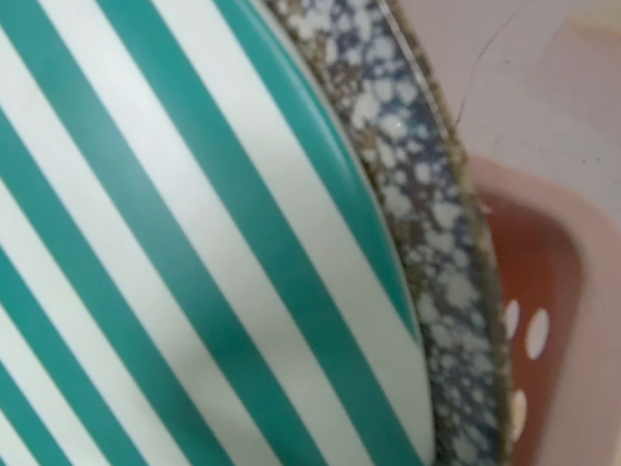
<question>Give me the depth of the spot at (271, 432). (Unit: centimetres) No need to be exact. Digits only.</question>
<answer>10</answer>
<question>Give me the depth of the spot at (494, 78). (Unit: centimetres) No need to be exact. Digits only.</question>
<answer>18</answer>
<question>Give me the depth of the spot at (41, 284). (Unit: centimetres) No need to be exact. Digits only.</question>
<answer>11</answer>
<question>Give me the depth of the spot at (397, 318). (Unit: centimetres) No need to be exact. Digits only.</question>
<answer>9</answer>
